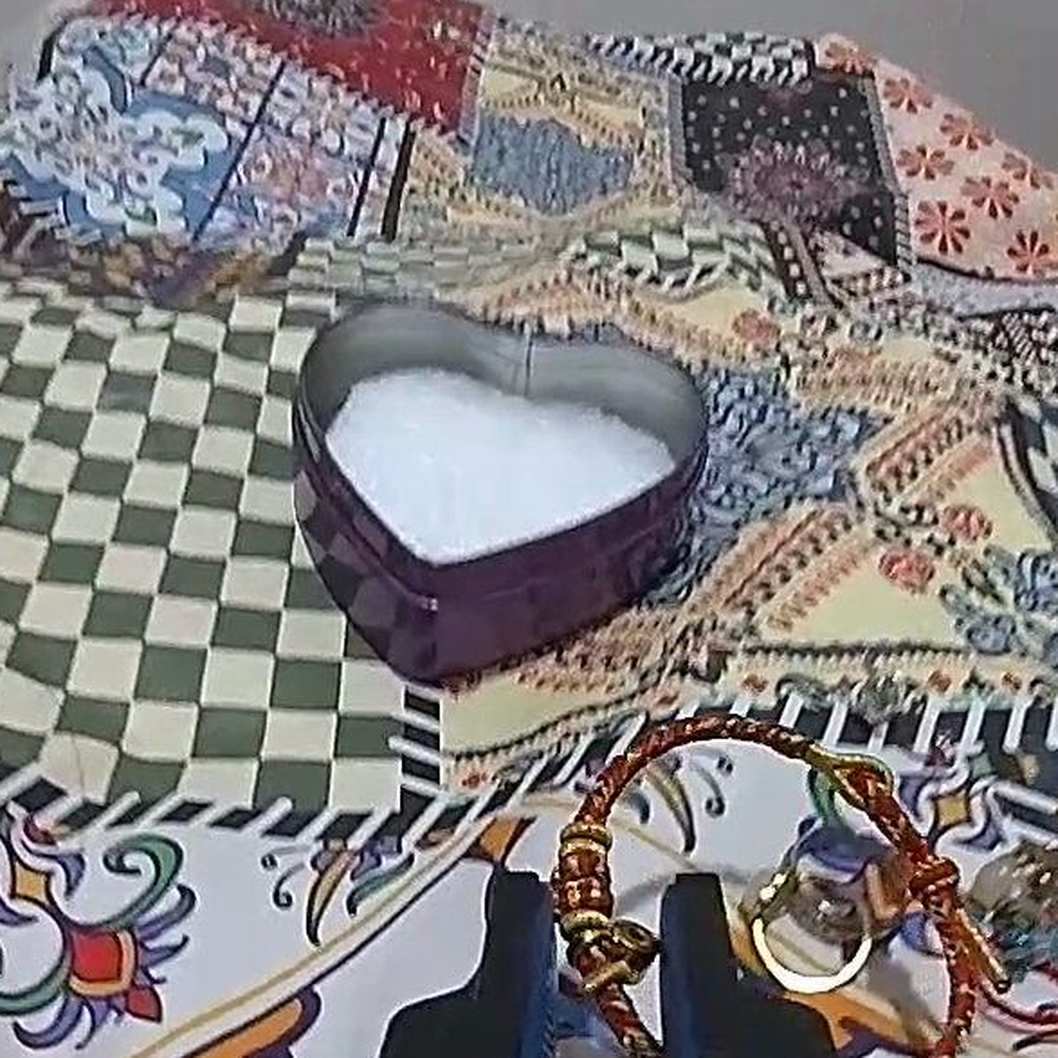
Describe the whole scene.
An open heart-shaped tin with a dark purple outside and white contents sits on a colorful patchwork-print cloth. In the foreground, a red and gold braided bracelet is between the dark gripper jaws, with a shiny ring-shaped item nearby. A plain grey surface shows at the top of the view.

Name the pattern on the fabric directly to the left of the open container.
Green and cream checkered pattern

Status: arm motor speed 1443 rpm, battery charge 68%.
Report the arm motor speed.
1443 rpm

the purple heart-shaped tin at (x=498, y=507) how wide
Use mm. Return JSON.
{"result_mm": 89}

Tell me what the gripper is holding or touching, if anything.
A red and gold braided bracelet

